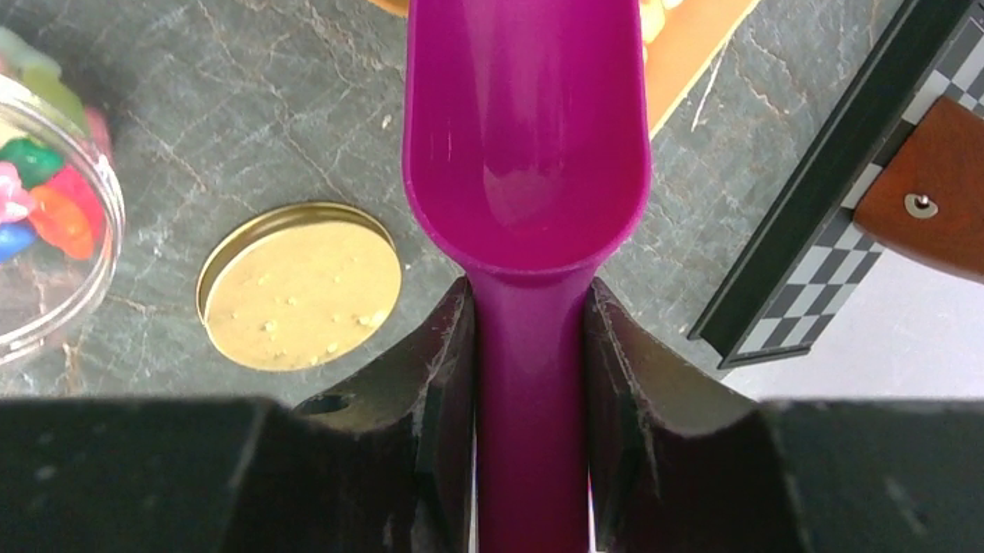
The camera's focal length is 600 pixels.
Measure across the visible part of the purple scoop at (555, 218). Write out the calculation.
Physical span ≈ 4.9 cm
Endpoints: (418, 218), (639, 218)
Apparent span = 639 − 418 = 221 px
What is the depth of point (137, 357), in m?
0.241
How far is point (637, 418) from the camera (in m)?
0.067
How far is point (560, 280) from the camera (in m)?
0.128
